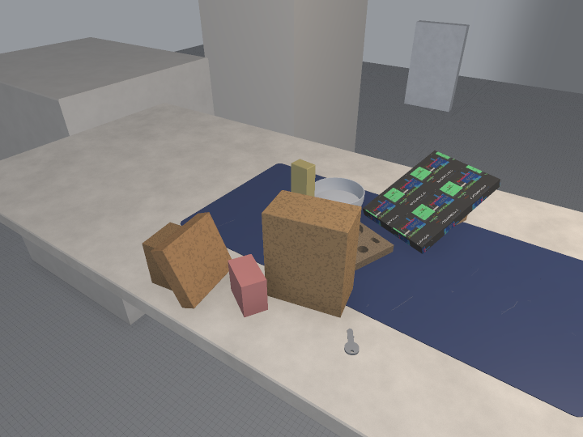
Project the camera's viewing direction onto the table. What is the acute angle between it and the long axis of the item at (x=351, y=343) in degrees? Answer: 4
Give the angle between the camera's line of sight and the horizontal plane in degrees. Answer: 34
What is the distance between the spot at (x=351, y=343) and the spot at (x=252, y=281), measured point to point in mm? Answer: 147
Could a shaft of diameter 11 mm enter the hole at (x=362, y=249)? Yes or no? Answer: yes
